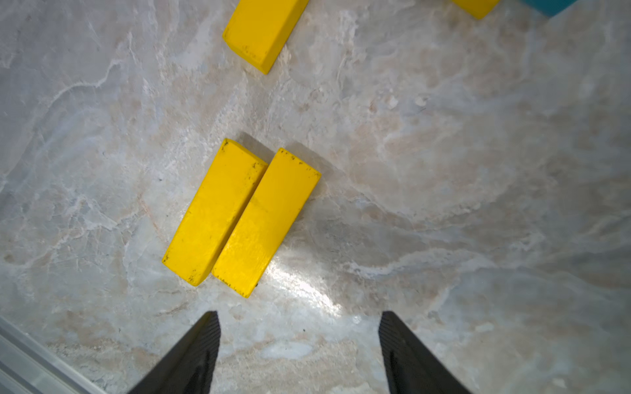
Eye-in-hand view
Prompt: Verify: TCP axis passes within 0.03 m of the yellow block at (x=235, y=171).
(A) No
(B) Yes
Response: (A) No

Prompt: What side-to-side motion aligns the claw with the yellow bar at (x=261, y=23)?
(A) left by 0.025 m
(B) right by 0.025 m
Response: (A) left by 0.025 m

Prompt: Going by the picture from the wrist, should the gripper shift up or shift down to point at the yellow bar at (x=261, y=23)?
(A) down
(B) up
Response: (B) up

